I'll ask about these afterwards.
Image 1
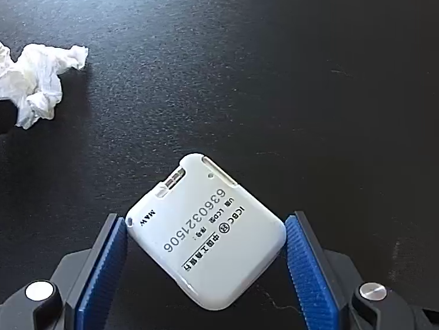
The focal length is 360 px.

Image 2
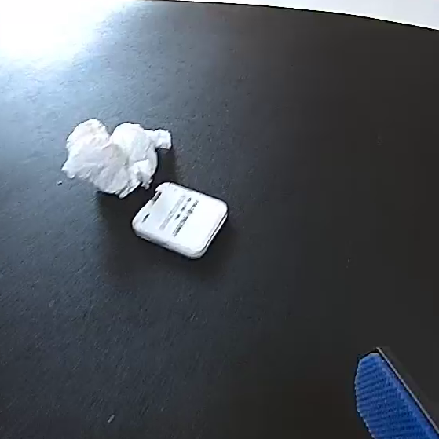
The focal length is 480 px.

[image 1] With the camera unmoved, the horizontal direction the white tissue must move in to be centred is right.
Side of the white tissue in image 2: left.
